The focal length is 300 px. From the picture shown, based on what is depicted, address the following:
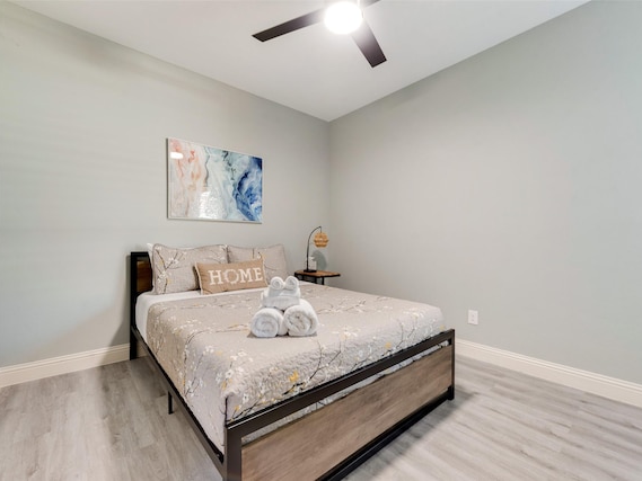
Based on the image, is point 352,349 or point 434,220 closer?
point 352,349

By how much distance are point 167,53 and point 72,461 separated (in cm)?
309

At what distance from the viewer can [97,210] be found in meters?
2.43

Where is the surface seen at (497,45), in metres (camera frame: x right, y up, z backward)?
(1.53, 1.70, -2.64)

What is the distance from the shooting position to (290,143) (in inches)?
150

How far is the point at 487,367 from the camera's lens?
8.41 feet

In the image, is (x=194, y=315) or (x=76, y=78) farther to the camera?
(x=76, y=78)

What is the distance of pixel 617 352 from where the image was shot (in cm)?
209

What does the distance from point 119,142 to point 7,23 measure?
1.00 m

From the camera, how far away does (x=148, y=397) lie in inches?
77.1

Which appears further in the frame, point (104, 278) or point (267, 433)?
point (104, 278)

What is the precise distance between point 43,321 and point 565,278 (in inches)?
158

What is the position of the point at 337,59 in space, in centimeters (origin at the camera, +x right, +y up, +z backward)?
(15, 171, -279)

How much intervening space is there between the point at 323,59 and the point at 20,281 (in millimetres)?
3092

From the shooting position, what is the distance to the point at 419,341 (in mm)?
1818

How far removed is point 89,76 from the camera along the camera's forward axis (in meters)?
2.41

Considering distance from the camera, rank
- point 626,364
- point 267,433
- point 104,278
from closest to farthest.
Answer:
1. point 267,433
2. point 626,364
3. point 104,278

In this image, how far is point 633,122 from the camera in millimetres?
2041

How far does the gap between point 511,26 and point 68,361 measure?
4.44 metres

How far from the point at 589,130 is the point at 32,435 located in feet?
13.2

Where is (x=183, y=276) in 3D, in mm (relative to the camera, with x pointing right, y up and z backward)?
(-1182, -309, -2488)

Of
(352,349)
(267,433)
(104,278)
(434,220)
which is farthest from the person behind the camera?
(434,220)

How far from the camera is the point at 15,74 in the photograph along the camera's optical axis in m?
2.10
